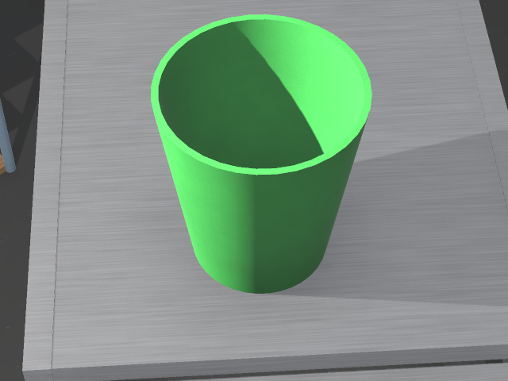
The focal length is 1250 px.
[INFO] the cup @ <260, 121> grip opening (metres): 0.084
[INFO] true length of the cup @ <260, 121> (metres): 0.122
